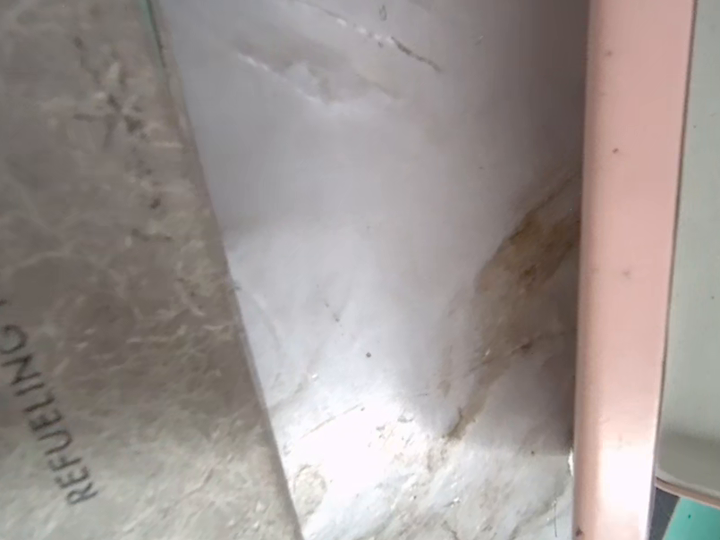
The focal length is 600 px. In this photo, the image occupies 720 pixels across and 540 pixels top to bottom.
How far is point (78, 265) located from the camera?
0.308 feet

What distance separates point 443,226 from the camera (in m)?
0.146

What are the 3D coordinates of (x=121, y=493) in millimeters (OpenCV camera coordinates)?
(-40, 36, 105)

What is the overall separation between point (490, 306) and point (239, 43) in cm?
8.5

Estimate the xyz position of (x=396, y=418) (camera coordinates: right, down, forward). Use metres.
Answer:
(0.010, 0.037, 0.157)

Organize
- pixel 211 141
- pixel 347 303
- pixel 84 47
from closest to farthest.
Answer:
pixel 84 47 → pixel 211 141 → pixel 347 303

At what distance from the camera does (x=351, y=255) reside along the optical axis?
13.9 centimetres

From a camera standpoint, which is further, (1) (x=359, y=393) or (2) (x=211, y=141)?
(1) (x=359, y=393)

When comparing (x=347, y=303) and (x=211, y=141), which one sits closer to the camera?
(x=211, y=141)

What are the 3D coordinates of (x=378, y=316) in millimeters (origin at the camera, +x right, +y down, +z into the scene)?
(5, 11, 146)

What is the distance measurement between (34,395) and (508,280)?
10.9cm

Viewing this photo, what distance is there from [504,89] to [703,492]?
114 millimetres

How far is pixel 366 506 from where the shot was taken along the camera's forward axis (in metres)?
0.161

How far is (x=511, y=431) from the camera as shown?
6.77 inches

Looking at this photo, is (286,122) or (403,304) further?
(403,304)

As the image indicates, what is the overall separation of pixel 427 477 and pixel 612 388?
6.8 centimetres

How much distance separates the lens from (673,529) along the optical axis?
0.214 metres

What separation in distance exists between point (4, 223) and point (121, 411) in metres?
0.033

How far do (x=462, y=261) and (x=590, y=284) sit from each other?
4.3cm

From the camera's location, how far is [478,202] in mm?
147

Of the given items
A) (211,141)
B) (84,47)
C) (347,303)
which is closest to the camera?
(84,47)

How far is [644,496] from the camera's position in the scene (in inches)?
4.67

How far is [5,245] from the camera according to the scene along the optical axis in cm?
9.0
